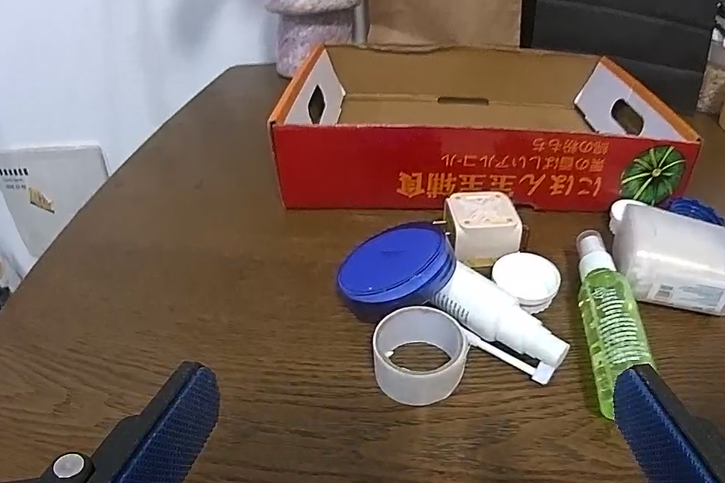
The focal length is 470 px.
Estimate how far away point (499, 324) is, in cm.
23.1
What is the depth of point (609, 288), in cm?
23.7
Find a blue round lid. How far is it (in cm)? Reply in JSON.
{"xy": [403, 263], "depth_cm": 24.7}
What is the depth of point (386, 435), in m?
0.199
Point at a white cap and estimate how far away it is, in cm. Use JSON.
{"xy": [593, 256], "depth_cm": 26.8}
